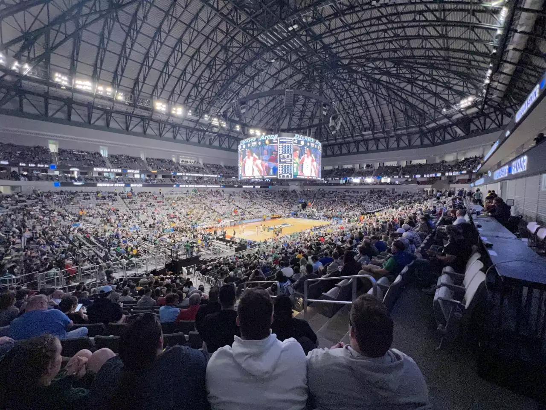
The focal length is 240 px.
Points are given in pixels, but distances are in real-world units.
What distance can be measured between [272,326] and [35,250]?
18.7 meters

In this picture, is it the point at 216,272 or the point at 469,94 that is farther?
the point at 469,94

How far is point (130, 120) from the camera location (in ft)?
127

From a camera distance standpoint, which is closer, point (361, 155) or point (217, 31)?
point (217, 31)

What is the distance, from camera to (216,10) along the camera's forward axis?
20344 millimetres

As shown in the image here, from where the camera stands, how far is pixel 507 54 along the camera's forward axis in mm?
16500

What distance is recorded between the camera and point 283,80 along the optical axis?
33531mm

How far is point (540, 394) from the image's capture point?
93.6 inches

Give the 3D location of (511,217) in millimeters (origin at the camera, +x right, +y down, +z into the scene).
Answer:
(7933, 418, 7996)

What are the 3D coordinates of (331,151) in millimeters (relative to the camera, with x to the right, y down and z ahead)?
(15552, -14184, 64250)

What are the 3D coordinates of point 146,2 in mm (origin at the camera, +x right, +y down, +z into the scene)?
(-11403, -18248, 21688)

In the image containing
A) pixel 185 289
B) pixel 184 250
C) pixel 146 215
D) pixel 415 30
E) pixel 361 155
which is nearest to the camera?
pixel 185 289

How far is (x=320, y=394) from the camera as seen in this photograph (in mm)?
1571

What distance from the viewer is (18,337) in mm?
3057

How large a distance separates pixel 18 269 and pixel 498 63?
3149 centimetres

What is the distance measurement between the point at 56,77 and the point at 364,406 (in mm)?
35749

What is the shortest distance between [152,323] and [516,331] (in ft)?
11.7

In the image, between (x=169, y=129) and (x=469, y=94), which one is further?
(x=169, y=129)

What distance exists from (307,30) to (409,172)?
118 feet

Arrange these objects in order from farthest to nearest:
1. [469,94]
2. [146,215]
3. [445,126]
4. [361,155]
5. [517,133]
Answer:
[361,155] > [445,126] > [146,215] > [469,94] > [517,133]

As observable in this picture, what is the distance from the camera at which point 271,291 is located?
6309 millimetres

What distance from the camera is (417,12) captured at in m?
17.1

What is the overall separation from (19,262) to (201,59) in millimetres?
28326
